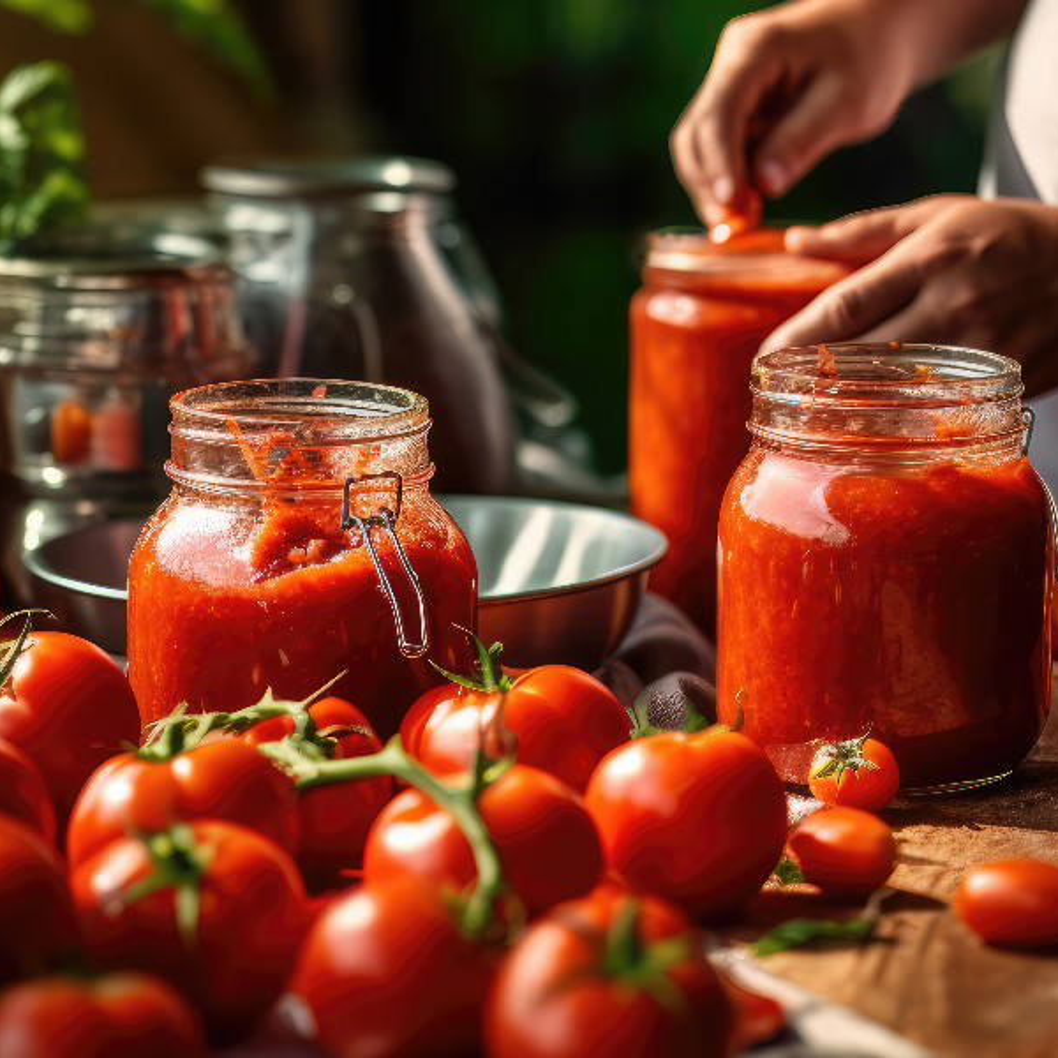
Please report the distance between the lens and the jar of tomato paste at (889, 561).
Roughly 63.9 cm
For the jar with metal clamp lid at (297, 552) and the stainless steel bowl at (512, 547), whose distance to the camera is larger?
The stainless steel bowl
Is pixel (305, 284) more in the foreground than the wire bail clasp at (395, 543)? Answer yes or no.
No
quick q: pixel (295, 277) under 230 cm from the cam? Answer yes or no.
Yes
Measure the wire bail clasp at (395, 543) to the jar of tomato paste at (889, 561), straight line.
Roughly 14.7 cm
